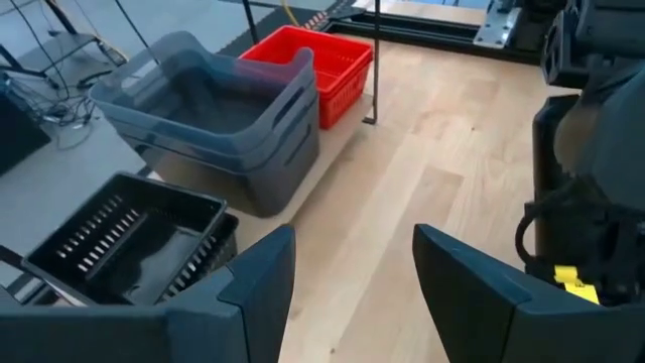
[request] What left/right and up/down correction puts the red basket at (323, 66) dead ahead of the jaws? Reply in plain English.
[reply] I'd say 0.6 inches left and 2.2 inches up.
[request] how far forward along the tool axis is the black basket at (132, 237) relative to the finger tips
Reply in plain English.
[reply] About 8.7 inches, forward only.
[request] What is the forward (approach-axis) distance from the jaw tips to the red basket at (323, 66)? Reply in plain English.
[reply] 16.1 inches or so.
[request] Does the black basket at (132, 237) appear on the left or right relative to the tool tip? Reply in plain English.
[reply] It's left for the black basket at (132, 237).
